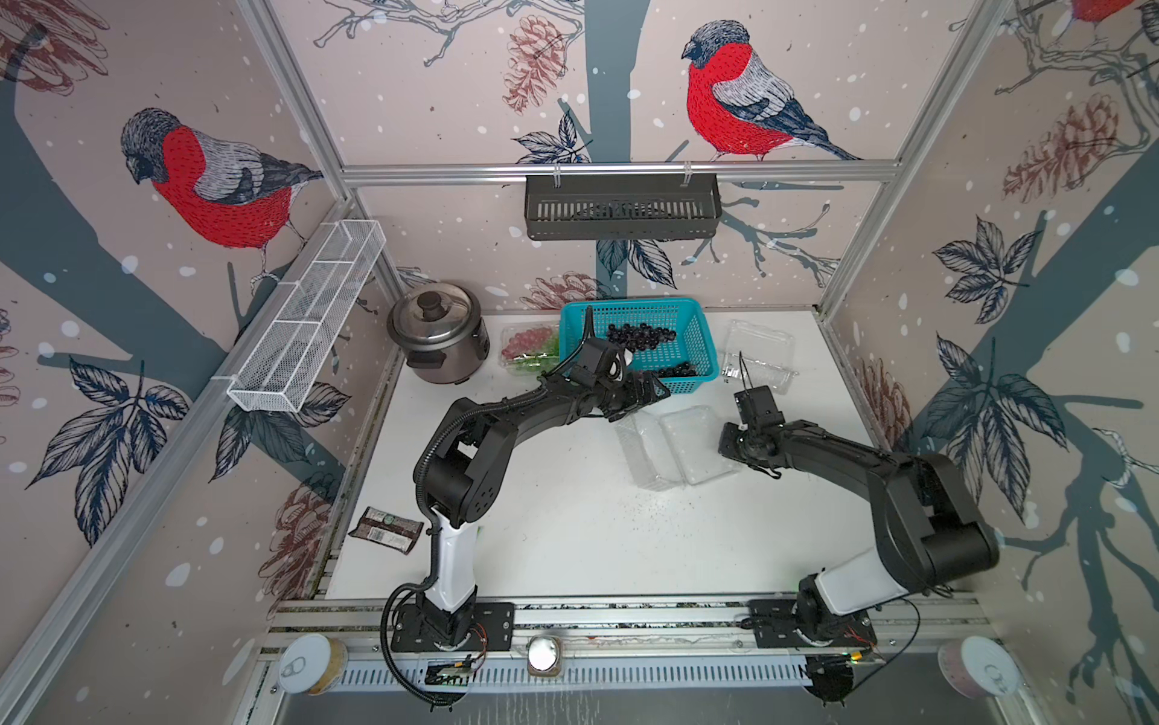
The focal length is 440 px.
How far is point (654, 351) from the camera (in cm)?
114.2
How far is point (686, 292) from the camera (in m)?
1.230
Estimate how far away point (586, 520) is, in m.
0.869
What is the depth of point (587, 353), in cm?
77.3
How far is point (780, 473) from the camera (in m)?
0.772
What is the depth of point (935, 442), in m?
0.862
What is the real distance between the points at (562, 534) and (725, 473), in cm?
36.4
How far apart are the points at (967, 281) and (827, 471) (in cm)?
46.3
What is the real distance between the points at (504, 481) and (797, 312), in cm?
99.7
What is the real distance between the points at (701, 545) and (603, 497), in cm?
20.9
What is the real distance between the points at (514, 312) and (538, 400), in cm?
67.2
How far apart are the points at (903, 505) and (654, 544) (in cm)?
48.8
